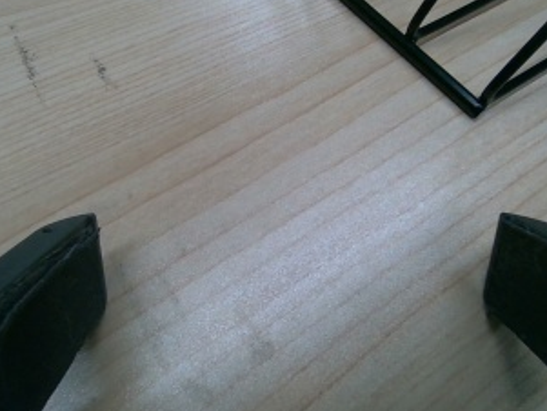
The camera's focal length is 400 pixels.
the spot at pixel <213, 240> farther than the spot at pixel <55, 370> by ... 4.0 cm.
depth of the spot at pixel <513, 79> ... 13.3 cm.
depth of the spot at pixel <251, 284> ... 10.3 cm.
true distance the spot at pixel <446, 211> to the spot at pixel <513, 79> ... 5.7 cm.
